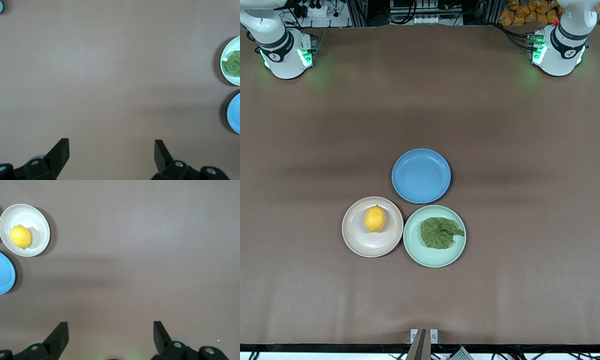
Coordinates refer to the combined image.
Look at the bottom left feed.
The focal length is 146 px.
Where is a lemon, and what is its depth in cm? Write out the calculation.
Position in the image: (20, 236)
Opposite edges: (16, 245), (25, 227)
Size in pixels = sqrt((25 - 16)^2 + (245 - 227)^2) = 20 px
Physical size ≈ 7.5 cm
Depth = focal length * physical size / size in pixels = 146 * 7.5 / 20 = 54.8 cm
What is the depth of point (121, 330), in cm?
65.4
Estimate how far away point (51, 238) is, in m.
0.58
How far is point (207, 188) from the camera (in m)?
0.53
